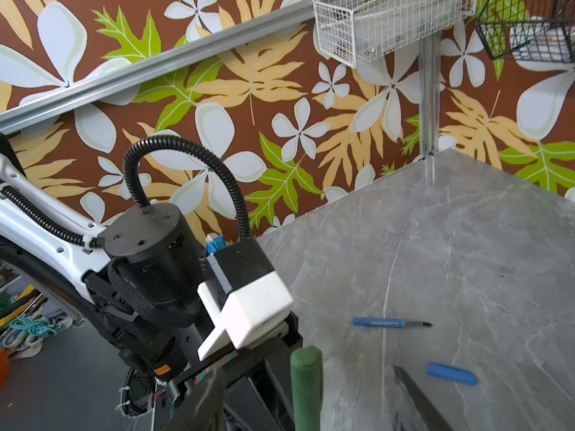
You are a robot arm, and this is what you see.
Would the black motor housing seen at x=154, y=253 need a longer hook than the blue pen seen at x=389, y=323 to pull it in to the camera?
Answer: No
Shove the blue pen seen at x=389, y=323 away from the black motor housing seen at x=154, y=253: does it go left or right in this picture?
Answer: Right
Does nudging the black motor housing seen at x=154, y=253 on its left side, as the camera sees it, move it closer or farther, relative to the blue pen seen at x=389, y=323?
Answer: Closer
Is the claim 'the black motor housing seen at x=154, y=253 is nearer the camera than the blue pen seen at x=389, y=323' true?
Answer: Yes
